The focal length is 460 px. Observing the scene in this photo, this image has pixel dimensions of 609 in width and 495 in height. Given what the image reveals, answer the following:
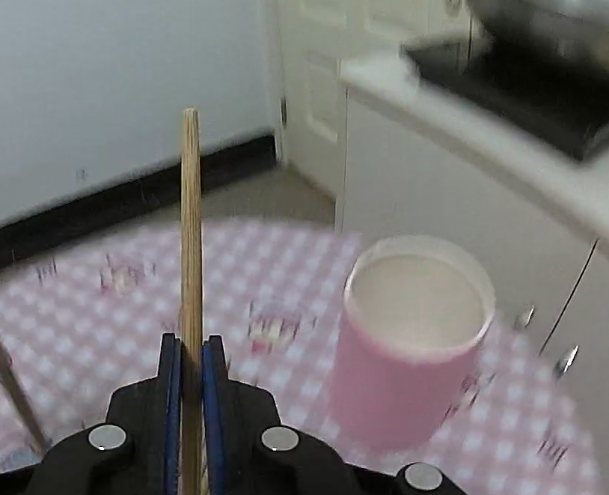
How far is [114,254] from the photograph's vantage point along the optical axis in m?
0.424

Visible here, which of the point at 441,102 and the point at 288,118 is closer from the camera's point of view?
the point at 441,102

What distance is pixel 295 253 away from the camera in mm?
426

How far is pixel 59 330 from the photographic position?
347 millimetres

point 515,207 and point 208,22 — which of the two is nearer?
point 515,207

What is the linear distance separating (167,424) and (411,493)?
1.95 inches

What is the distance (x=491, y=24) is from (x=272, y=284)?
423 mm

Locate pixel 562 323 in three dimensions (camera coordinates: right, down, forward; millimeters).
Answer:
(279, 79, 431)

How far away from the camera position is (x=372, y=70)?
61.1 cm

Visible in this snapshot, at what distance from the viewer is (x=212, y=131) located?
1753 millimetres

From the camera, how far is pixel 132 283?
394 millimetres

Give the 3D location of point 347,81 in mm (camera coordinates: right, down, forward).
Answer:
(66, -221, 599)

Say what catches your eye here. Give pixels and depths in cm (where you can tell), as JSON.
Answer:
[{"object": "white counter", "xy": [562, 195], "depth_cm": 38.9}, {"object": "pink cup", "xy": [410, 345]}, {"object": "black hob", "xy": [548, 97], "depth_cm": 46.0}]

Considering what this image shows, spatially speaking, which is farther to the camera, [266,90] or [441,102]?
[266,90]

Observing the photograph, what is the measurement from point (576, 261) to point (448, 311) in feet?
0.718

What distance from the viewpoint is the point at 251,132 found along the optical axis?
185.3cm

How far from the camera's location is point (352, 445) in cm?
28.5

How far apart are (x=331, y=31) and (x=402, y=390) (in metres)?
1.311
